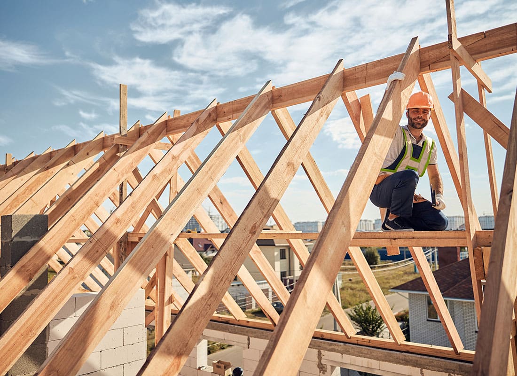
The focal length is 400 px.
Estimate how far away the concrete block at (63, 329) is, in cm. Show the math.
Edge pixels: (49, 324), (77, 319)
Physical span: about 33.1 cm
Apparent span = sqrt((77 - 49)^2 + (324 - 319)^2) = 28 px
Depth = focal length * physical span / apparent span = 400 * 33.1 / 28 = 472.9 cm
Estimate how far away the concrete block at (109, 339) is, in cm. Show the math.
Edge pixels: (95, 348), (123, 344)
Physical span: about 36.6 cm
Apparent span = sqrt((123 - 95)^2 + (348 - 344)^2) = 28 px
Depth = focal length * physical span / apparent span = 400 * 36.6 / 28 = 522.9 cm
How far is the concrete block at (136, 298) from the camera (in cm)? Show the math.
Edge pixels: (143, 289), (131, 308)
Physical span: about 30.4 cm
Apparent span = sqrt((143 - 131)^2 + (308 - 289)^2) = 22 px
Depth = focal length * physical span / apparent span = 400 * 30.4 / 22 = 552.7 cm
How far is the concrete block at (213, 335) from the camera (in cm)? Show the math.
Edge pixels: (202, 333), (224, 338)
Physical span: about 41.4 cm
Apparent span = sqrt((224 - 202)^2 + (338 - 333)^2) = 23 px
Depth = focal length * physical span / apparent span = 400 * 41.4 / 23 = 720.0 cm
